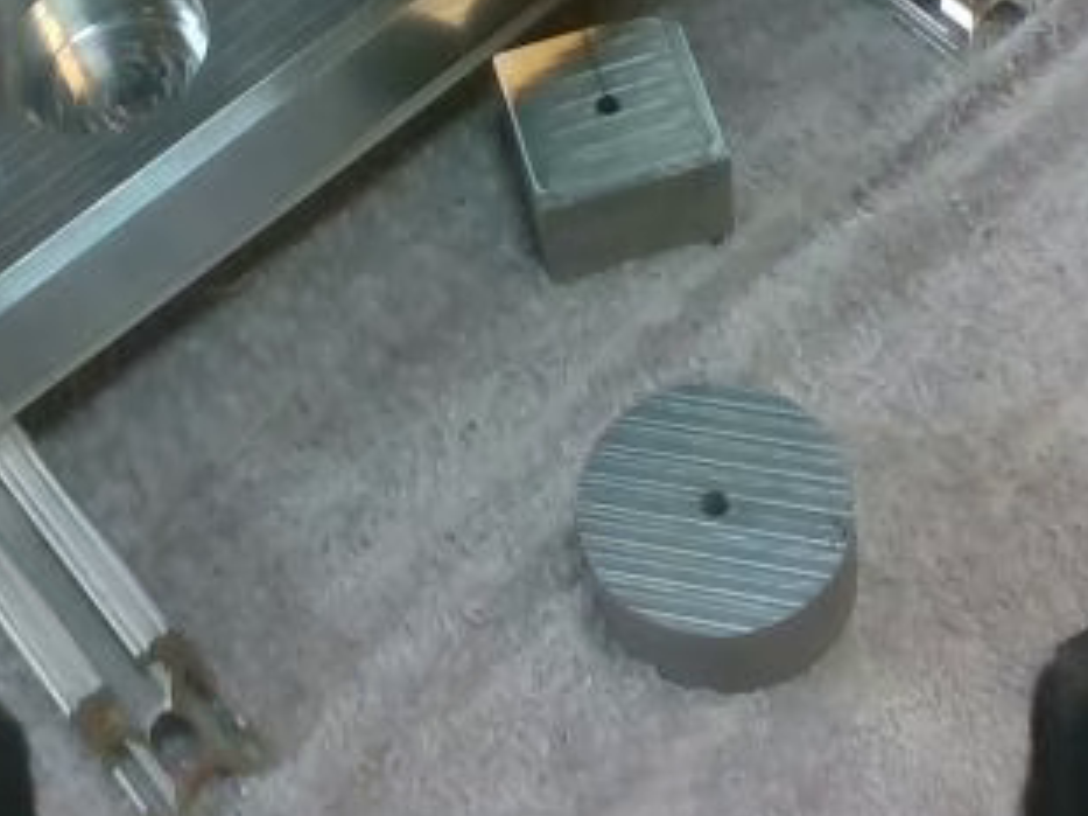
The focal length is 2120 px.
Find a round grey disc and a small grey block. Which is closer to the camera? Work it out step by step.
Round grey disc: at (715, 492), depth ≈ 38.1 cm
Small grey block: at (613, 131), depth ≈ 42.4 cm
Comparison: 38.1 < 42.4
Answer: round grey disc
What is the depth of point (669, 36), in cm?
43.4
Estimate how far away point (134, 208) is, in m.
0.406
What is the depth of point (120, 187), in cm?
40.4
